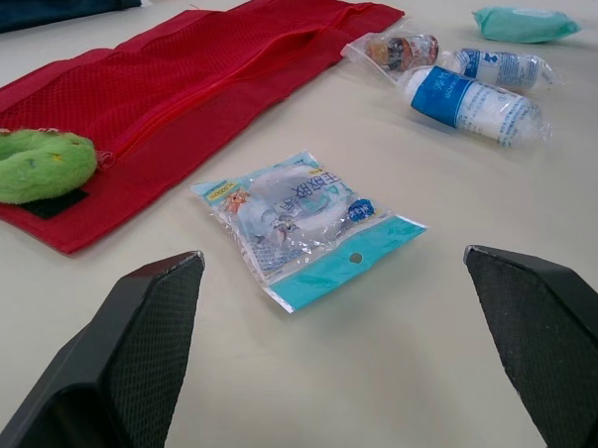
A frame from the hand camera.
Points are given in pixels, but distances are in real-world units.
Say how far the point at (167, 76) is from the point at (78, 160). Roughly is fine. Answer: 13 cm
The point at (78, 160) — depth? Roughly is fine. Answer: 19 cm
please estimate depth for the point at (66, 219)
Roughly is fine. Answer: 18 cm
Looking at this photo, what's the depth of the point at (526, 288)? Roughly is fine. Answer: 8 cm
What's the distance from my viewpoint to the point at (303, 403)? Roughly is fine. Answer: 12 cm
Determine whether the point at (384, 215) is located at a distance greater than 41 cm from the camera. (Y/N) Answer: N
